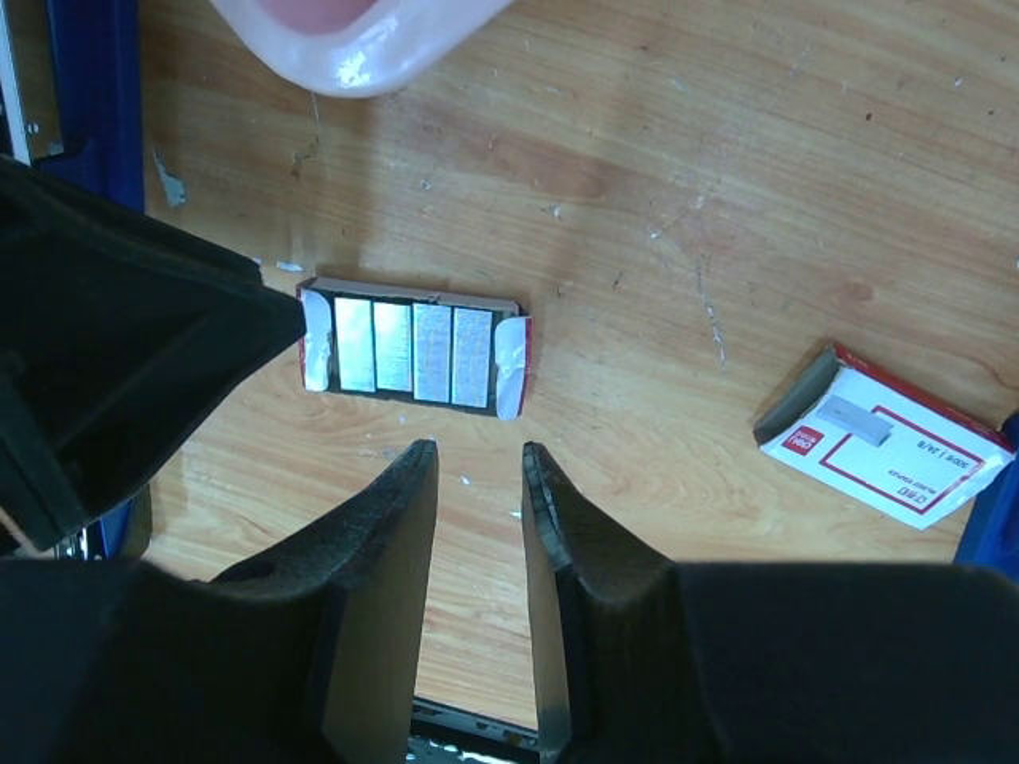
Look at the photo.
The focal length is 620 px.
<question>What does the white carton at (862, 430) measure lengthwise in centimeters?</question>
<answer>6.9 cm</answer>
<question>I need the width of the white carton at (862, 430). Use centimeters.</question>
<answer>4.1 cm</answer>
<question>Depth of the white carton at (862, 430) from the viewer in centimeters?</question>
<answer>19.3 cm</answer>
